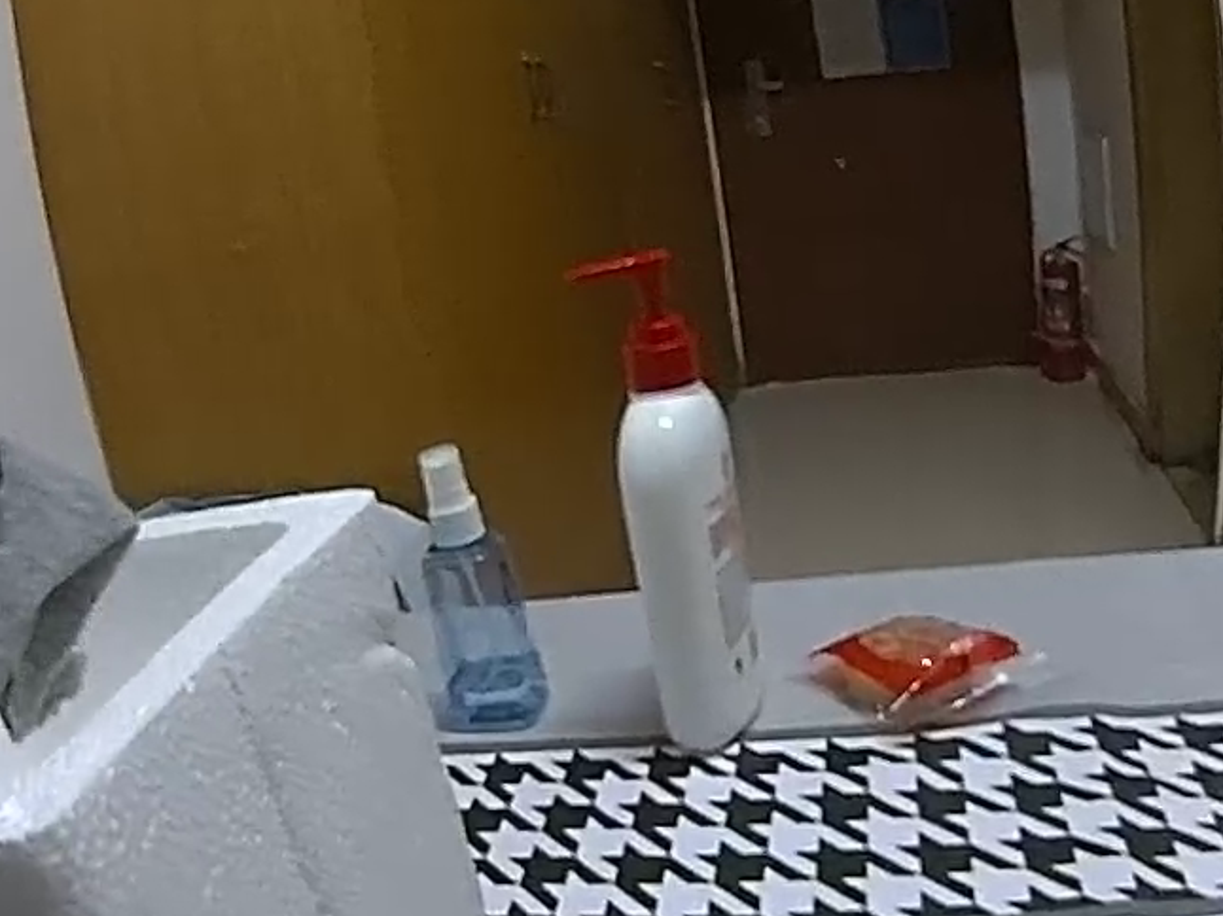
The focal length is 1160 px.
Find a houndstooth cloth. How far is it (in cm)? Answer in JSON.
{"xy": [930, 822], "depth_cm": 41.7}
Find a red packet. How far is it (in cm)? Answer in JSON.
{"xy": [921, 661], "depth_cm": 47.7}
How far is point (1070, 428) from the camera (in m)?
3.229
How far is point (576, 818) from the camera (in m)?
0.449
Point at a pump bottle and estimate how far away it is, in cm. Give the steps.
Location: (684, 557)
Endpoints: (621, 510), (736, 487)
Span in pixels = sqrt((736 - 621)^2 + (510 - 487)^2) = 117 px
Physical span ≈ 4.6 cm
Distance from the camera = focal length * physical span / span in pixels = 1160 * 4.6 / 117 = 45.6 cm
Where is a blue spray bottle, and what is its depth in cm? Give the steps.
Location: (476, 614)
Endpoints: (465, 464), (498, 732)
Span in pixels = sqrt((498 - 465)^2 + (732 - 464)^2) = 270 px
Physical span ≈ 12.3 cm
Distance from the camera = focal length * physical span / span in pixels = 1160 * 12.3 / 270 = 52.8 cm
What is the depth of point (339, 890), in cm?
27.7
